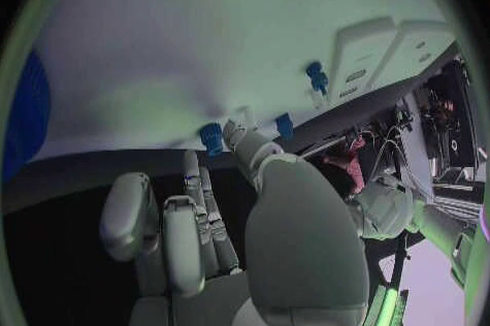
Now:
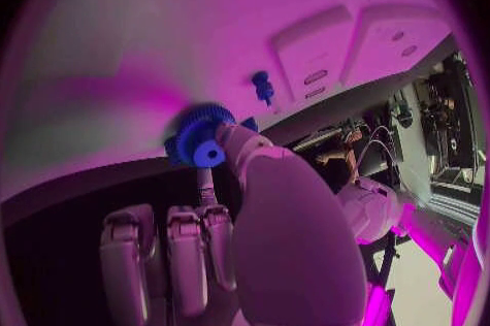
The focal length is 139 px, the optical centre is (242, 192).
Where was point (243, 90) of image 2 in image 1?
[296, 80]
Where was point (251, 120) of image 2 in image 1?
[287, 115]
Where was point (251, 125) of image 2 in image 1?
[287, 120]
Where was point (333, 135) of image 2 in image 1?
[337, 143]
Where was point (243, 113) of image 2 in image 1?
[282, 109]
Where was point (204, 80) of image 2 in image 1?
[273, 58]
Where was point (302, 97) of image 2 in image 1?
[337, 96]
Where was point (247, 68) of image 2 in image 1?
[309, 56]
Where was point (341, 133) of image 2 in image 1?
[345, 141]
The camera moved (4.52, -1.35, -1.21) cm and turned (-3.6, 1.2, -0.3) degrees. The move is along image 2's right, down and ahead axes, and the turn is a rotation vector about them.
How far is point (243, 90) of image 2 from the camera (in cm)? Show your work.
In image 1: (296, 80)
Lens distortion: too large to triangulate
Depth by eye: about 11.0 cm
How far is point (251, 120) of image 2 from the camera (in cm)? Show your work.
In image 1: (287, 115)
Lens distortion: too large to triangulate
Depth by eye: about 17.5 cm
